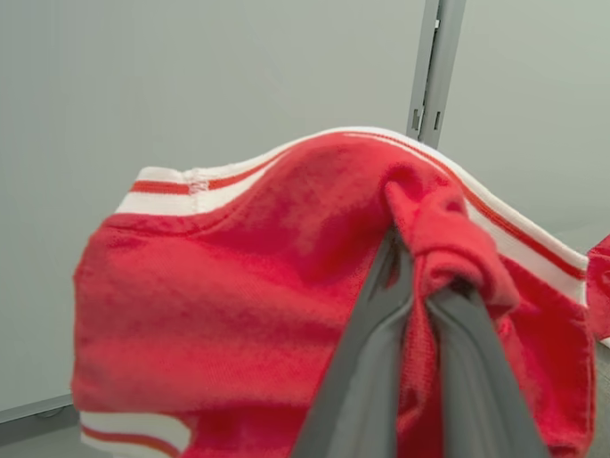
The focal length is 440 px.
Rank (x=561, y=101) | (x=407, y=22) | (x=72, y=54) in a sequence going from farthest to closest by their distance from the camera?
(x=561, y=101) > (x=407, y=22) > (x=72, y=54)

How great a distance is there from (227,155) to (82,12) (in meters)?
0.239

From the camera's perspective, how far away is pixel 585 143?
972 millimetres

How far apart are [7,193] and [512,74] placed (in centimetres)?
84.2

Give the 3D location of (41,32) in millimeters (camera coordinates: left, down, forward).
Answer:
(293, -222, 559)

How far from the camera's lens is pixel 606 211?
1.125m

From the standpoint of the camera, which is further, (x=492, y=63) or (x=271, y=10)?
(x=492, y=63)

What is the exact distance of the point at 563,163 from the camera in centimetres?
96.7

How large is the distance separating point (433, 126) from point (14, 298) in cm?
70.8

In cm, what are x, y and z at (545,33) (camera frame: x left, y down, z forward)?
(-47.7, -39.9, 79.2)

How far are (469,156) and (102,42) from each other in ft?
2.087

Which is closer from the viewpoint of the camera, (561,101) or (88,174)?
(88,174)

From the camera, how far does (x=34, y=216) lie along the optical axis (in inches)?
25.25

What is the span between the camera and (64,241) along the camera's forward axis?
2.189 ft

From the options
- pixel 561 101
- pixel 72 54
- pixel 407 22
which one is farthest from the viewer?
pixel 561 101

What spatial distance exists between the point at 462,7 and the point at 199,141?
1.604 ft

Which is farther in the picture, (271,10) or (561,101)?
(561,101)

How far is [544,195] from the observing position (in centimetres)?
99.0

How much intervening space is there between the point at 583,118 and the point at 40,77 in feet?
3.416

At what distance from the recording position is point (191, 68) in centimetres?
62.8

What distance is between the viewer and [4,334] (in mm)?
688

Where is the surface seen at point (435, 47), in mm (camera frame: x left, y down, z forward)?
(-226, -321, 735)

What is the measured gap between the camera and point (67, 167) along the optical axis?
0.631m
